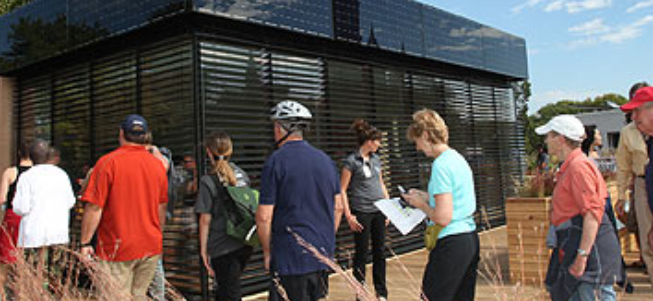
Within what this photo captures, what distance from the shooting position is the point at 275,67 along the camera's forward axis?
6847 millimetres

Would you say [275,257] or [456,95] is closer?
[275,257]

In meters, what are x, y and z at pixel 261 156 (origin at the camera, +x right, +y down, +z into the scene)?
(-0.79, 0.07, 6.49)

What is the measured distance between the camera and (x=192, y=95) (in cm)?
594

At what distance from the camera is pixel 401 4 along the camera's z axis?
880 cm

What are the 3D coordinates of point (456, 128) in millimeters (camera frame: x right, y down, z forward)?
(2428, -413, 10415)

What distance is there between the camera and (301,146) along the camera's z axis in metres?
3.05

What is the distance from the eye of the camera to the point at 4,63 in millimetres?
8429

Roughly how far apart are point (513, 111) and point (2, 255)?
35.1 ft

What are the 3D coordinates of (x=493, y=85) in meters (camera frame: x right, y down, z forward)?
(3.54, -1.37, 11.86)

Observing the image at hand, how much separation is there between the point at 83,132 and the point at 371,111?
162 inches

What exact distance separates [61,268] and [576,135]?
296cm

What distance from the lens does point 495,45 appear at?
11744mm

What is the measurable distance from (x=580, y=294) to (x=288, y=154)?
1.61 m

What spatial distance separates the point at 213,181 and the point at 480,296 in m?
3.30

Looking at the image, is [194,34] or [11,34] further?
[11,34]

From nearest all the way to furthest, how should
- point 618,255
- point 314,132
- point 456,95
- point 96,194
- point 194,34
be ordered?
point 618,255, point 96,194, point 194,34, point 314,132, point 456,95

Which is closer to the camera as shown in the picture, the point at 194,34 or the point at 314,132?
the point at 194,34

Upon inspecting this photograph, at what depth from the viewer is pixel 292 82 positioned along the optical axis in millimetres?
7027

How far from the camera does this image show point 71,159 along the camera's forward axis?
750 cm

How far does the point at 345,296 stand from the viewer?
5.89m

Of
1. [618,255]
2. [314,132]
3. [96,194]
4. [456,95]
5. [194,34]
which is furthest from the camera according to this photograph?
[456,95]

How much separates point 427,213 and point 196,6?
392 centimetres
